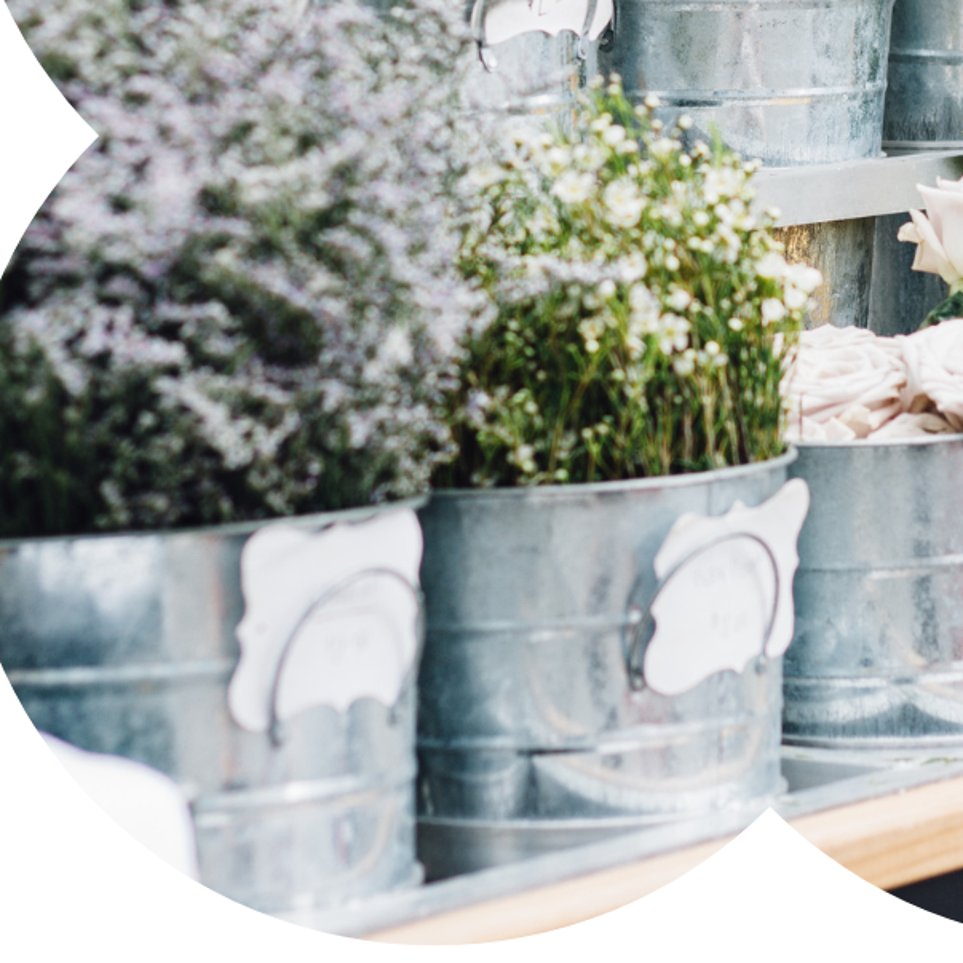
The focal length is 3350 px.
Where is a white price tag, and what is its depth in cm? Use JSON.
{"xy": [326, 617], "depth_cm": 149.1}
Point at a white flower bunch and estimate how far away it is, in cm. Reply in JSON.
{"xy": [623, 307], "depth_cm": 158.5}
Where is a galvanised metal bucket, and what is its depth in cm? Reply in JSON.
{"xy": [174, 717], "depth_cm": 146.1}
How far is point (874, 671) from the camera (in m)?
1.683
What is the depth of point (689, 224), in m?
1.621
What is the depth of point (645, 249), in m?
1.600
